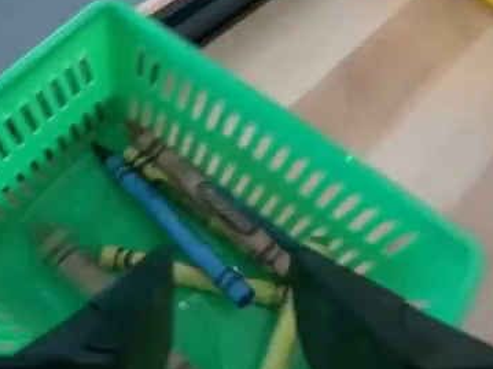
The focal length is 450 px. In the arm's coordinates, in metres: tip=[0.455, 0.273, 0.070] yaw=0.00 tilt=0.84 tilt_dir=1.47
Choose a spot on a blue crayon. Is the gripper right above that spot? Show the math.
Blue crayon: pixel (227, 279)
Going straight down, the gripper lands at: (202, 317)
Offset right in the picture: about 0.007 m
Offset up in the picture: about 0.011 m
Picture right, in the arm's axes = (cos(yaw), sin(yaw)) = (cos(0.00), sin(0.00)) = (1.000, 0.000)
Picture up, in the arm's axes = (-sin(yaw), cos(yaw)) = (0.000, 1.000)
Move = offset right * picture right + offset up * picture up = 0.007 * (1.000, 0.000) + 0.011 * (0.000, 1.000) = (0.007, 0.011) m
Goal = tip + move = (0.455, 0.273) + (0.007, 0.011) = (0.462, 0.284) m
Length of the move = sqrt(0.007^2 + 0.011^2) = 0.013 m
Lined up (within 0.02 m)? 0.013 < 0.02, so yes
